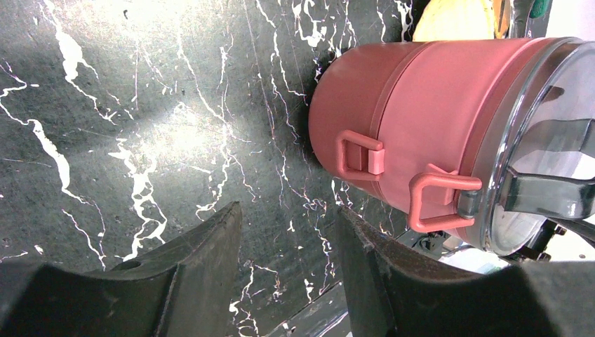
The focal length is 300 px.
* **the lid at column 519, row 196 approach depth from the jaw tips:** 1.3 centimetres.
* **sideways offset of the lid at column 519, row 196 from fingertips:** 12.8 centimetres to the right.
